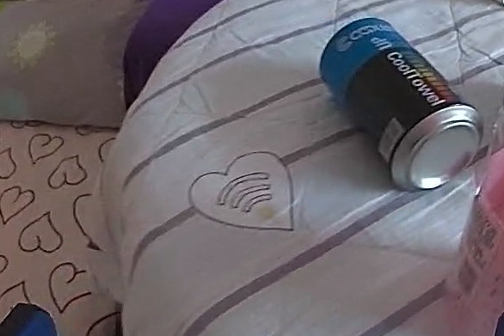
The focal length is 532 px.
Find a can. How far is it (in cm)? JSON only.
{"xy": [401, 102], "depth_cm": 29.4}
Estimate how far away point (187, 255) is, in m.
0.300
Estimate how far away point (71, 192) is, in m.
0.935
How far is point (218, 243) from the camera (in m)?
0.302
